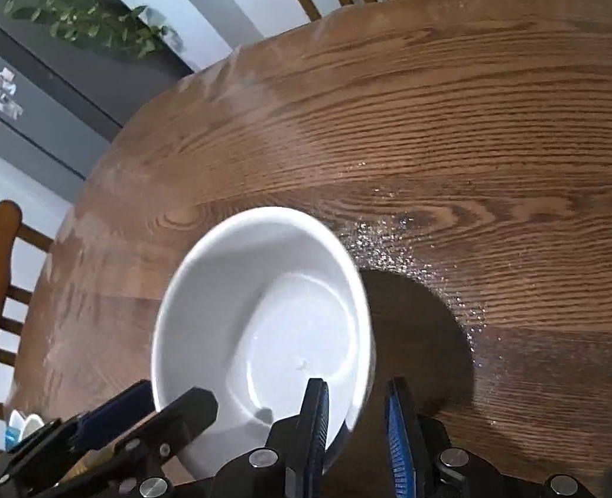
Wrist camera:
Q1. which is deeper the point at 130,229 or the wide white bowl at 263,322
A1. The point at 130,229

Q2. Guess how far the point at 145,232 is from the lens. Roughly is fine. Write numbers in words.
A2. Three hundred twenty-six millimetres

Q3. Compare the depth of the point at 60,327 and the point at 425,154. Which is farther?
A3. The point at 60,327

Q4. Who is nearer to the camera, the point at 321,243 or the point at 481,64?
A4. The point at 321,243

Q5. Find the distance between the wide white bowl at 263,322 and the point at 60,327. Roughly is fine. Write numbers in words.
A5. Three hundred forty-nine millimetres

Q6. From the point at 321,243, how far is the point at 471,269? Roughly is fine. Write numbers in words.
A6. Seventy-one millimetres

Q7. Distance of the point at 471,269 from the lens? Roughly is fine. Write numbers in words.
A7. One hundred fifty millimetres

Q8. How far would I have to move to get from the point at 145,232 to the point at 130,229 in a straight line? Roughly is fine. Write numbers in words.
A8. Thirty-six millimetres

